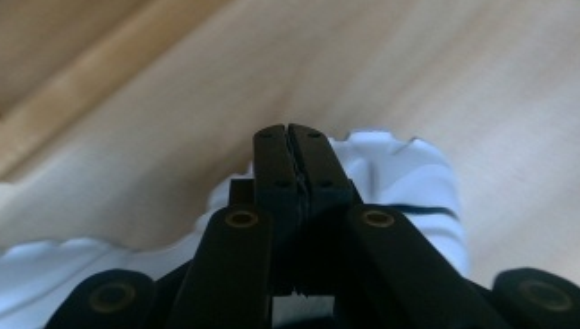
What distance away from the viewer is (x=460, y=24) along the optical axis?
0.196 m

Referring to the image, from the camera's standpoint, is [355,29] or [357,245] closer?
[357,245]

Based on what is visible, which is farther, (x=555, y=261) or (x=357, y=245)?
(x=555, y=261)

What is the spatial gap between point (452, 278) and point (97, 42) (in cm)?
18.8

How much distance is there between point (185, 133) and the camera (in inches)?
7.27

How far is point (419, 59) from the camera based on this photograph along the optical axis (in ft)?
0.636

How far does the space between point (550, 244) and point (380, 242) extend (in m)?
0.157

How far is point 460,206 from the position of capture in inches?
7.45

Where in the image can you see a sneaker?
(407, 176)

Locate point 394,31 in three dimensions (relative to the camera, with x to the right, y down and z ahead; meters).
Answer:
(0.051, -0.065, 0.194)

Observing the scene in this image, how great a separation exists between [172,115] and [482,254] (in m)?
0.161

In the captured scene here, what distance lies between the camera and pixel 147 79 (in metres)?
0.186

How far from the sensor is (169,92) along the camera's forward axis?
18.6 centimetres

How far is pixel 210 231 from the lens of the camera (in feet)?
0.247

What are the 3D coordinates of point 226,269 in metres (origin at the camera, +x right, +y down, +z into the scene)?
(-0.011, 0.018, 0.065)

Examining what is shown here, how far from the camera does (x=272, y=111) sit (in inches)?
7.39
